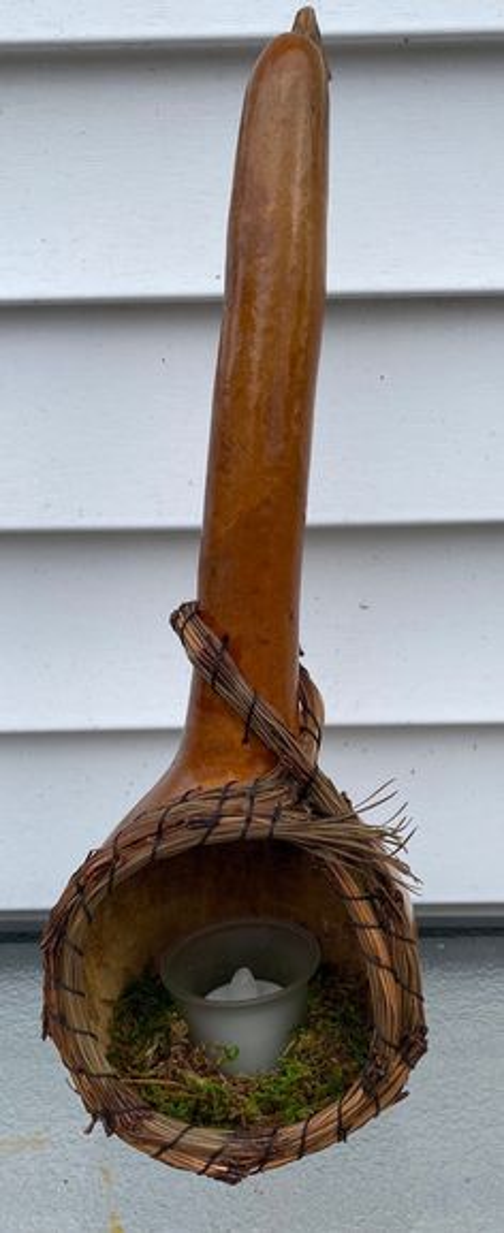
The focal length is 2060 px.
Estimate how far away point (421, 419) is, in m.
1.091
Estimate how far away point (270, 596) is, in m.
0.860
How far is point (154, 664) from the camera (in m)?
1.138
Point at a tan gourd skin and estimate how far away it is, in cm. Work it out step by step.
Position in the image: (259, 406)
Edge pixels: (227, 777), (304, 9)
Size in the image = √((304 − 227)² + (777 − 9)²) = 772 px
True size ≈ 32.0 cm
Depth = focal length × true size ÷ size in the image = 2060 × 32.0 ÷ 772 = 85.4 cm
